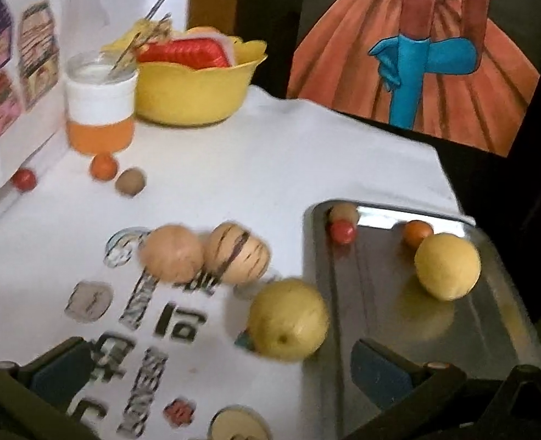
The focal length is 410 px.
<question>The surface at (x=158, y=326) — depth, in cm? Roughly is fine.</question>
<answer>27cm</answer>
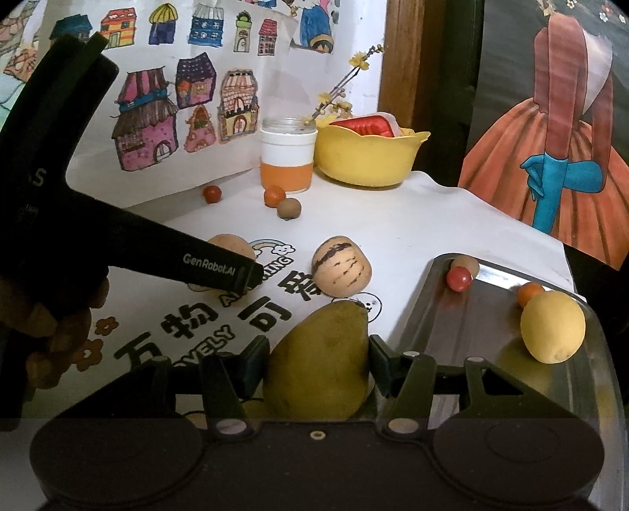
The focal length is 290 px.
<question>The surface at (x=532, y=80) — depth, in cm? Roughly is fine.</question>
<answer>47cm</answer>
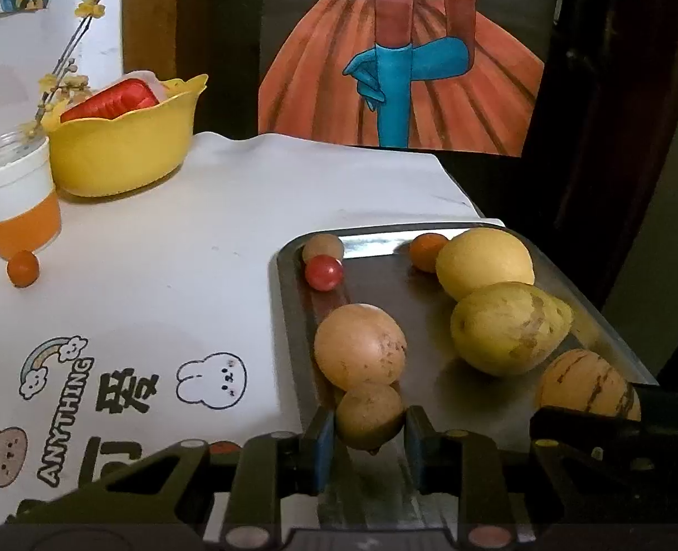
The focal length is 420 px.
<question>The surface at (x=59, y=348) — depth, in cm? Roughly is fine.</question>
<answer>22cm</answer>
